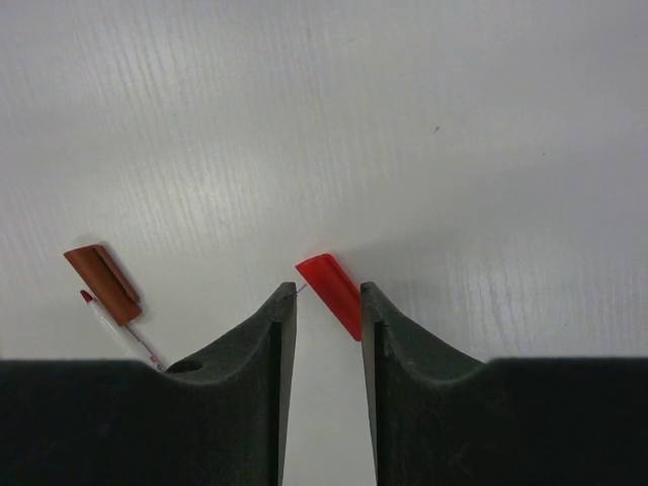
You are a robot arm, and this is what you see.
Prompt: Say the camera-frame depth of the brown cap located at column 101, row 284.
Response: 179 millimeters

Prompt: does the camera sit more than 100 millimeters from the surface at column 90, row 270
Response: yes

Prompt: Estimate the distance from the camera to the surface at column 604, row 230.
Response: 150 millimeters

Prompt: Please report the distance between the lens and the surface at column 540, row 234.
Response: 154 millimeters

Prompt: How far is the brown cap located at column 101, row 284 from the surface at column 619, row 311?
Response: 220 millimeters

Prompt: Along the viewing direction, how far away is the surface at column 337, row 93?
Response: 153 millimeters

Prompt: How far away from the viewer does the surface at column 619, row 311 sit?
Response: 157 millimeters

